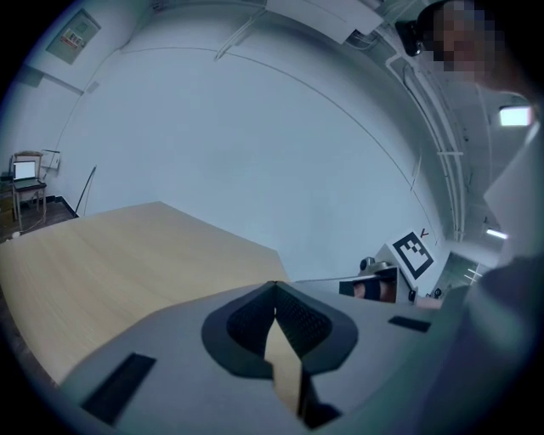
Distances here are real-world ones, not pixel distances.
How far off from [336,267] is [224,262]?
107.3 centimetres

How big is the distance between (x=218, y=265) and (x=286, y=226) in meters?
0.59

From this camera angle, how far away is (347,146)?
91.7cm

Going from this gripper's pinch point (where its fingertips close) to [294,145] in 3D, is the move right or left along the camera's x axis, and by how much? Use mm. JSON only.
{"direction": "right", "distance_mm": 153}

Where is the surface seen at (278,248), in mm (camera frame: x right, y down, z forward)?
(47, 242, 1001)

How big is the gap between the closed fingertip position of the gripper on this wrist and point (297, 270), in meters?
1.07

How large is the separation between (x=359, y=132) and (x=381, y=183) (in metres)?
0.54

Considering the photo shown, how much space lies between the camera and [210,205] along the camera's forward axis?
85.4 centimetres

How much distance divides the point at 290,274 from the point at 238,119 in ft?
4.28

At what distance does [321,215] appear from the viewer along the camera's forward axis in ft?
3.28

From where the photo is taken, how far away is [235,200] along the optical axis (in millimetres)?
876

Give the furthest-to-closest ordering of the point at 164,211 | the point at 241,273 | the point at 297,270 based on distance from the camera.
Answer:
1. the point at 297,270
2. the point at 164,211
3. the point at 241,273

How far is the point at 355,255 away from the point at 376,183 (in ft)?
2.49

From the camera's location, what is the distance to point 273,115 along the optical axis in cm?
78.7

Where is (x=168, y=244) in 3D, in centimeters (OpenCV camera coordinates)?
(-43.3, 11.0, 44.6)

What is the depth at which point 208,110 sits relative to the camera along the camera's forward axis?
0.71 metres

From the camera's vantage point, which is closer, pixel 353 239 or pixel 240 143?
pixel 240 143

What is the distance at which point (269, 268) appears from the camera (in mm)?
679

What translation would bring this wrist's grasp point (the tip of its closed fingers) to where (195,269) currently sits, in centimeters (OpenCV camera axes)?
(-28.6, 13.5, 29.8)

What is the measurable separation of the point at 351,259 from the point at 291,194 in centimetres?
92.3

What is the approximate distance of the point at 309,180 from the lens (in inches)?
36.51

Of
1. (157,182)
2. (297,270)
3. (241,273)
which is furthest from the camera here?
(297,270)

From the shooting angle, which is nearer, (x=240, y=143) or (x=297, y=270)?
(x=240, y=143)

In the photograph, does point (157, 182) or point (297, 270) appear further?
point (297, 270)

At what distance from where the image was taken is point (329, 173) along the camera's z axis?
0.94 metres

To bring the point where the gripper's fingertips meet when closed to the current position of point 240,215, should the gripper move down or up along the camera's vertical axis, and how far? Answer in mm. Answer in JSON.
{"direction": "up", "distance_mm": 73}

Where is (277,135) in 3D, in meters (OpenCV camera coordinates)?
(0.036, -0.592, 0.825)
